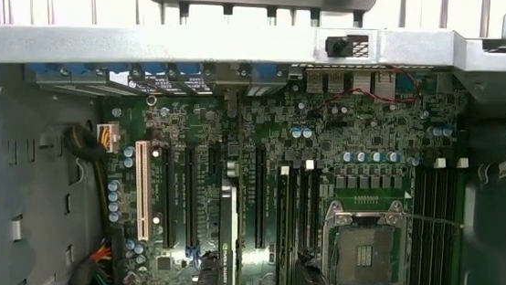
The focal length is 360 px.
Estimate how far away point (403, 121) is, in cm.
31.8
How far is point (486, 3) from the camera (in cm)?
32.9
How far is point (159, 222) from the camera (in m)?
0.319
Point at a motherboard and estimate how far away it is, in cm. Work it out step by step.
Location: (258, 183)
Edge pixels: (124, 239), (427, 205)
Size in the image = √((427 − 124)² + (239 − 205)²) = 305 px
True size ≈ 27.4 cm
Depth = focal length × true size ÷ size in the image = 360 × 27.4 ÷ 305 = 32.3 cm
